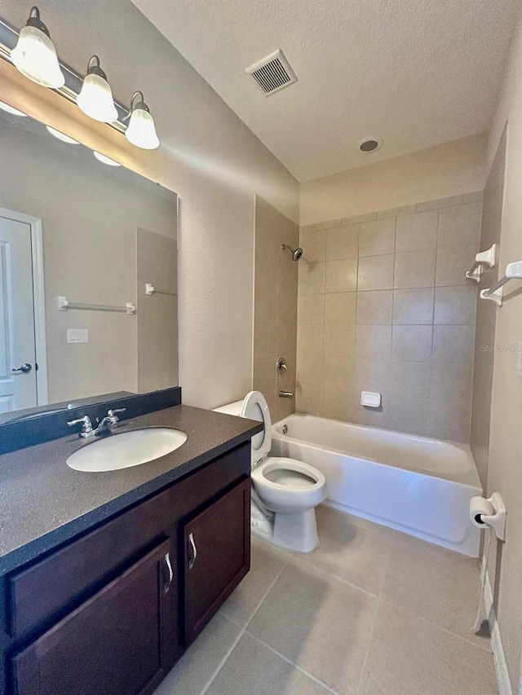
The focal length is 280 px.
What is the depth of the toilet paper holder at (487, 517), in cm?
113.0
